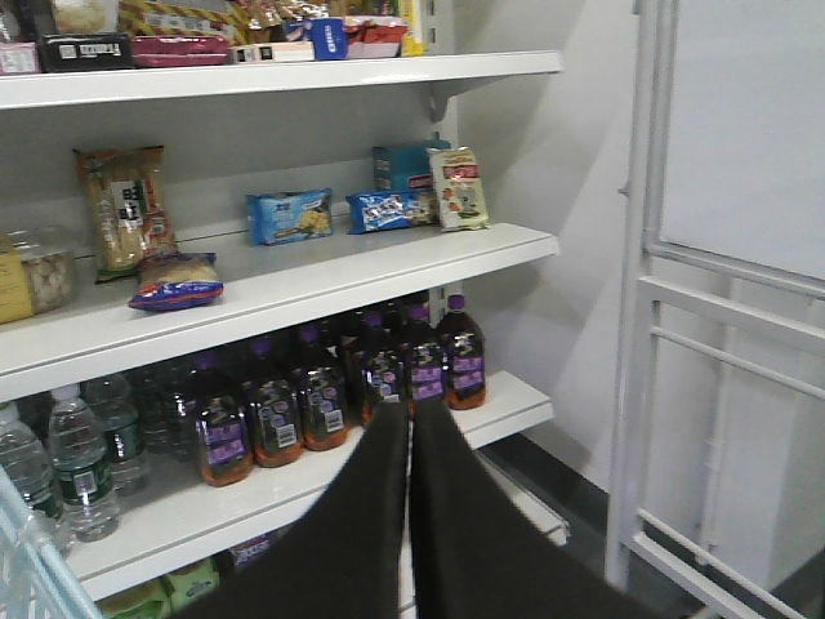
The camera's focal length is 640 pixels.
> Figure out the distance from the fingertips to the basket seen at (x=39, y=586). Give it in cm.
32.3 centimetres from the fingertips.
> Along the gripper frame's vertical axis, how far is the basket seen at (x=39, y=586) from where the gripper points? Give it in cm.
Shift 19.8 centimetres down.
